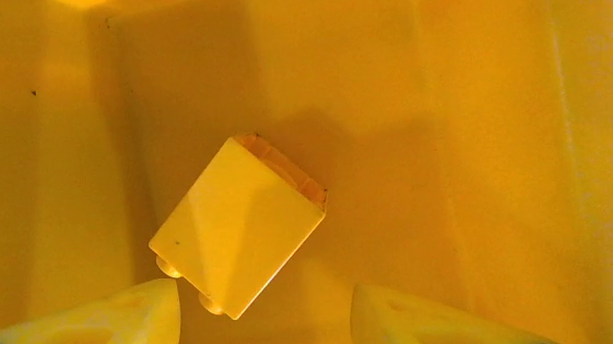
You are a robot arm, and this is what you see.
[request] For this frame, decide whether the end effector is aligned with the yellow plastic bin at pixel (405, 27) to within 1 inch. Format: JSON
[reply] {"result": false}
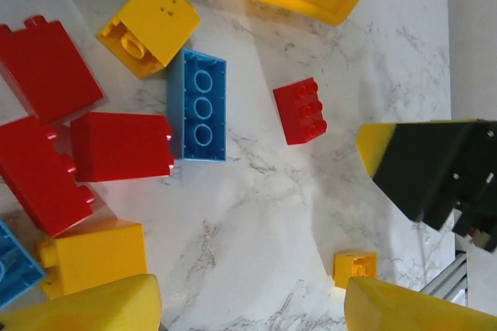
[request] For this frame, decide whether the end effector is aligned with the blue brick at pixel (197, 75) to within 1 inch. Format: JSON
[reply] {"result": false}
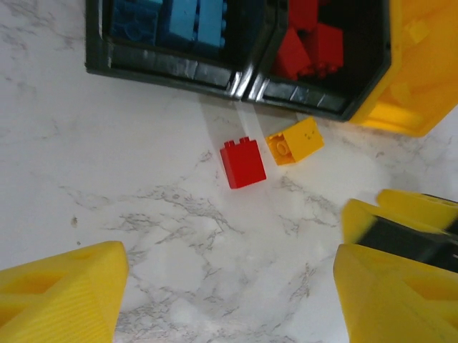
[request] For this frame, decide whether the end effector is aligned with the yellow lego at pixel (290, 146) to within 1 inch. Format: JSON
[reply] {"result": false}
